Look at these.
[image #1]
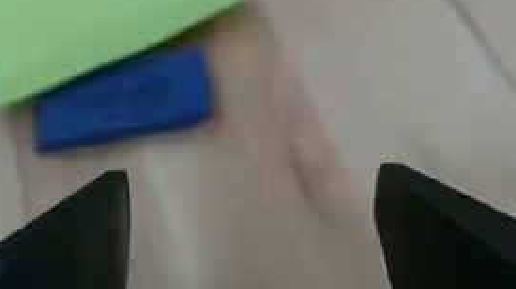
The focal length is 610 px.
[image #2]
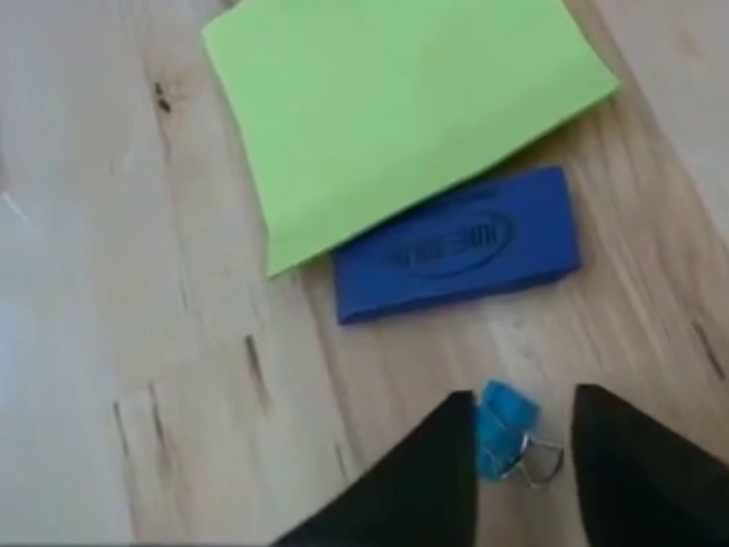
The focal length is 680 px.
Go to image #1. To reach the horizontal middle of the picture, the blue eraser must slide right.
